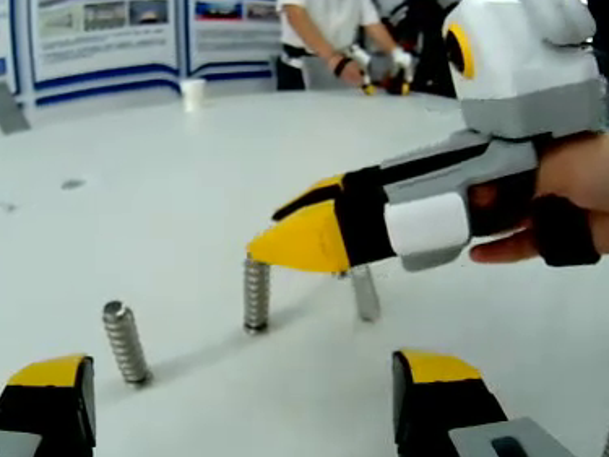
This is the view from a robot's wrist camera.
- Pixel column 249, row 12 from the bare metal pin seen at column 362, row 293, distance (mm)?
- about 2510mm
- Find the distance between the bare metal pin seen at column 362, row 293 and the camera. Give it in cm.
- about 24.9cm
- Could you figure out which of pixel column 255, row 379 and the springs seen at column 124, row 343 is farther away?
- pixel column 255, row 379
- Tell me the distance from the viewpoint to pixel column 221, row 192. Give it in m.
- about 0.402m
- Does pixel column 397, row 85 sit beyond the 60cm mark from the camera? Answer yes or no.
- yes
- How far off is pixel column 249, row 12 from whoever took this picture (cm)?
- about 213.2cm
